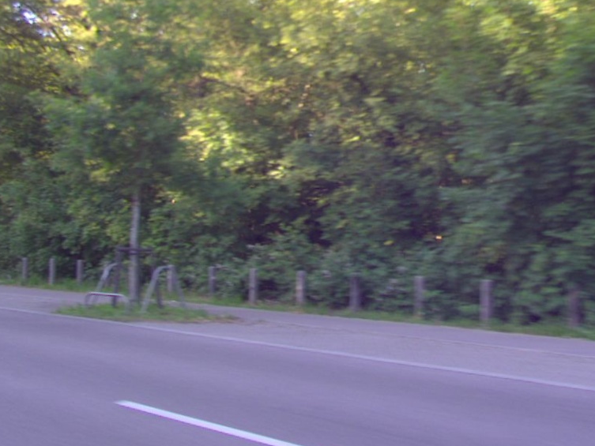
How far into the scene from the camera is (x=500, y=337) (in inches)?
456

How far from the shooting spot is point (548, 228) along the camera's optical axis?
1272cm

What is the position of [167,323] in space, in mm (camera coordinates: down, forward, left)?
(1622, 13517, 2122)

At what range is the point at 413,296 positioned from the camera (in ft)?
47.9

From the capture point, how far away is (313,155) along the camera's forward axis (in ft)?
61.1

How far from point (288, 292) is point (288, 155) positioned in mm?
3295

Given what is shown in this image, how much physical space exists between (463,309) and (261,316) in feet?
13.7

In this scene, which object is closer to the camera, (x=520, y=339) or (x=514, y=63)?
(x=520, y=339)

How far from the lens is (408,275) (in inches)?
579

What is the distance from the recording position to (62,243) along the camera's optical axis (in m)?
26.2

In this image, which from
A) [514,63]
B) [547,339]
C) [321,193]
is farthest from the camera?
[321,193]

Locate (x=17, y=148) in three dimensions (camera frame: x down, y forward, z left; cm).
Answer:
(-255, 2891, 961)

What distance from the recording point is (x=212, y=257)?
2041cm

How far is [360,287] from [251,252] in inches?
215

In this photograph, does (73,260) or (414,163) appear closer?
(414,163)

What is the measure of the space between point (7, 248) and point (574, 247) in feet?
75.6

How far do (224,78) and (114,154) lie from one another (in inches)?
253

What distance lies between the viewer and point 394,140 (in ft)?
62.6

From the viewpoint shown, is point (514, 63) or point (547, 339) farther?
point (514, 63)

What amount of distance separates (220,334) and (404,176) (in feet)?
21.9

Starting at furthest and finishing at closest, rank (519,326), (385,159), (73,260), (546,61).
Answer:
(73,260) > (385,159) > (546,61) > (519,326)

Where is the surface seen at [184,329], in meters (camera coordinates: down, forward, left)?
(1.64, 12.76, 1.74)

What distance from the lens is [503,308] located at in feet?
43.7
